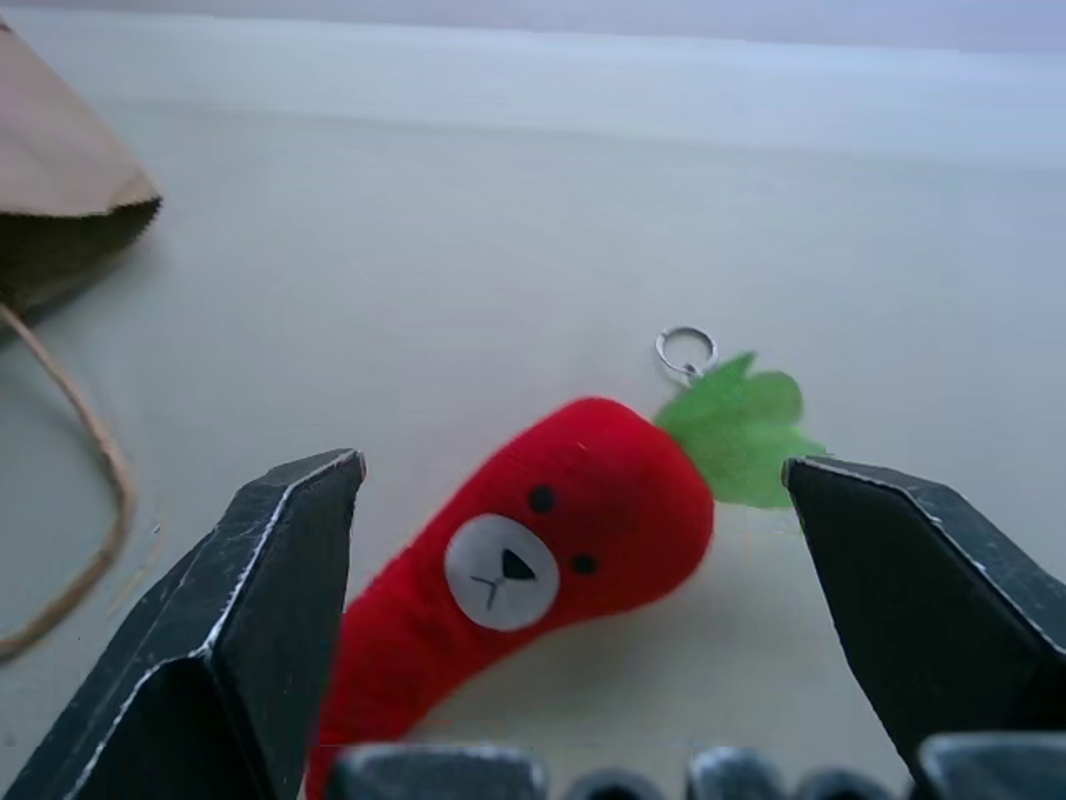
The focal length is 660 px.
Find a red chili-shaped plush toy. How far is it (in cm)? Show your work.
Position in the image: (587, 520)
Opposite edges: (480, 468), (570, 622)
Span in pixels = sqrt((570 - 480)^2 + (622 - 468)^2) = 178 px
Actual span: about 3.8 cm
Distance from the camera = focal length * actual span / span in pixels = 660 * 3.8 / 178 = 14.1 cm
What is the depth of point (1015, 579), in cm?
6.3
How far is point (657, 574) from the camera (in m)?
0.136
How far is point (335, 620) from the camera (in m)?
0.087
